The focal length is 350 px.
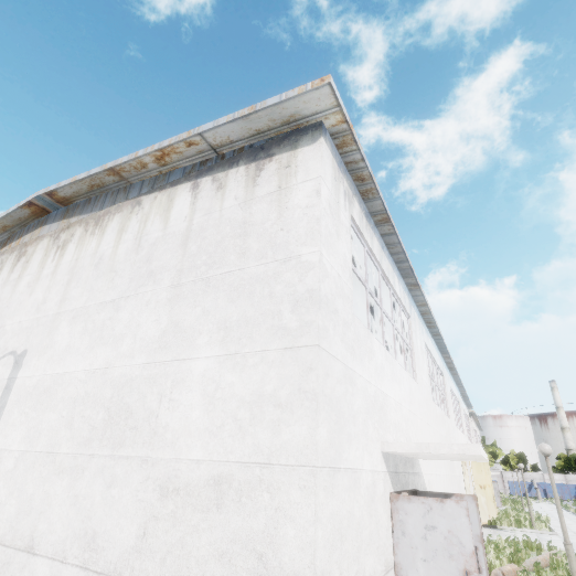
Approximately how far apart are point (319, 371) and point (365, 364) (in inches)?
78.1

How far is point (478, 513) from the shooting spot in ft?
23.0

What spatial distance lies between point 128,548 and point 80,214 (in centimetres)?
791

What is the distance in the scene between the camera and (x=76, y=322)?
7151 millimetres

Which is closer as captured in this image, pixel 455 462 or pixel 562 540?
pixel 455 462

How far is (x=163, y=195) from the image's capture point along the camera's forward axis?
7.62 m

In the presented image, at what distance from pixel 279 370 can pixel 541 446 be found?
8.71 meters

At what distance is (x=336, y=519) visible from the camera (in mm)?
3931

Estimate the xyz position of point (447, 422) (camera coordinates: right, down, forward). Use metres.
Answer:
(6.91, 5.77, 15.16)

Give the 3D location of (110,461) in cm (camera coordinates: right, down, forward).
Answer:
(-256, 251, 513)

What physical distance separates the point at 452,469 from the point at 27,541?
14132 millimetres

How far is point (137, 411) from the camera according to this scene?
209 inches

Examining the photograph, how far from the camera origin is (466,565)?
5059mm

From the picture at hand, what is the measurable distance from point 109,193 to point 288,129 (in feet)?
17.0

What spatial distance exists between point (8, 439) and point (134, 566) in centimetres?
410

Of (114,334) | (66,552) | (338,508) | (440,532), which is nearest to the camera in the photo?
(338,508)

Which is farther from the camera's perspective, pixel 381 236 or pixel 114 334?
pixel 381 236

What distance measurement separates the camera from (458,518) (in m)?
5.33

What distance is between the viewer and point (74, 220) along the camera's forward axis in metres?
9.31

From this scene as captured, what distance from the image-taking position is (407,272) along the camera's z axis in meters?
10.5

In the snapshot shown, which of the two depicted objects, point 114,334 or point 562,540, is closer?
point 114,334

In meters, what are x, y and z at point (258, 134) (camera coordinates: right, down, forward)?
(-0.54, -2.88, 6.61)

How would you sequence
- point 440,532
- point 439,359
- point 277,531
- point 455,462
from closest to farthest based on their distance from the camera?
1. point 277,531
2. point 440,532
3. point 455,462
4. point 439,359
